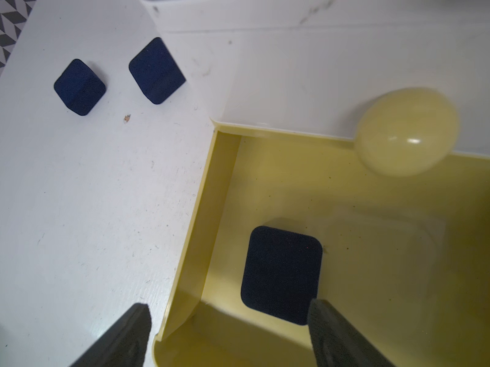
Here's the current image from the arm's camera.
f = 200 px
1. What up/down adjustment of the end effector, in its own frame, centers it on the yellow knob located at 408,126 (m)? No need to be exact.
Up 0.08 metres.
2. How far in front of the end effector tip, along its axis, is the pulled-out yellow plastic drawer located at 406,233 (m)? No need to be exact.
About 0.06 metres.
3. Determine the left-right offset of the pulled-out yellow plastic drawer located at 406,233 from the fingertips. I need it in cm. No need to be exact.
Right 14 centimetres.
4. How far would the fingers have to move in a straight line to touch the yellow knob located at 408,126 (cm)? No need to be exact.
About 10 centimetres.
